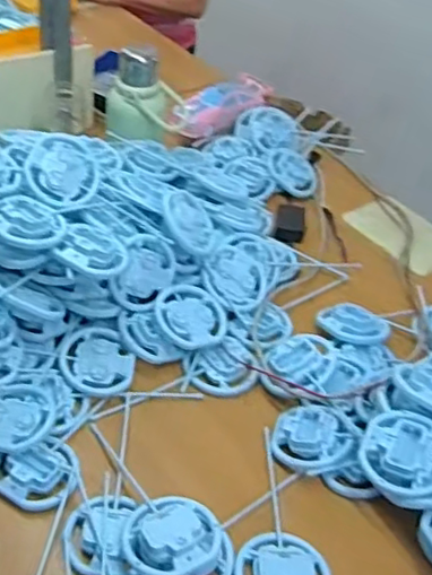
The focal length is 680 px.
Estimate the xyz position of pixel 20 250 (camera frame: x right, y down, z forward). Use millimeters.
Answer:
(-255, -49, 880)

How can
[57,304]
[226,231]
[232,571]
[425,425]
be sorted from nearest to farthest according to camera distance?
1. [232,571]
2. [425,425]
3. [57,304]
4. [226,231]

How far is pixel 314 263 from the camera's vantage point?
3.878 ft

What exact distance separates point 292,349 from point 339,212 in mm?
452

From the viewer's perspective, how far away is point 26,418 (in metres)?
0.808

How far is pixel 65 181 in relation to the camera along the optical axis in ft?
3.071

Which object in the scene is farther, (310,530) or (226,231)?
(226,231)

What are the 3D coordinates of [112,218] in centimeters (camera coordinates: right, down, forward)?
(-14.6, -9.5, 96.1)

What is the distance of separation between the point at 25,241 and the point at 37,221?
31 millimetres

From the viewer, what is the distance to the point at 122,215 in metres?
0.983

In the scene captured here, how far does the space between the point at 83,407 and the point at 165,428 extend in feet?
0.372

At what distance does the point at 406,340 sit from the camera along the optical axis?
3.486 feet

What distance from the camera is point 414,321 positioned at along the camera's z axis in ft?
3.606

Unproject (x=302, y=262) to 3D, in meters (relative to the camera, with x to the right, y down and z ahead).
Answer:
(0.143, -0.039, 1.179)

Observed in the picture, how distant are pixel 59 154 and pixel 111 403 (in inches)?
13.77

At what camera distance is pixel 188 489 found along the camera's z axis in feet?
2.690

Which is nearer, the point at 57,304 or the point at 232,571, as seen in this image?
the point at 232,571

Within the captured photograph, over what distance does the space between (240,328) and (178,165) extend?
367 mm

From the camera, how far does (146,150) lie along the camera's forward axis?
121.0 cm

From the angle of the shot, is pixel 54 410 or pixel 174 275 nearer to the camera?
pixel 54 410

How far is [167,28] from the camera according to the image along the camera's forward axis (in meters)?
2.246

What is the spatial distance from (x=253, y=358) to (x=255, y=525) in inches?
10.33

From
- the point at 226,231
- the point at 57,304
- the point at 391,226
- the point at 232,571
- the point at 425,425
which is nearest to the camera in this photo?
the point at 232,571
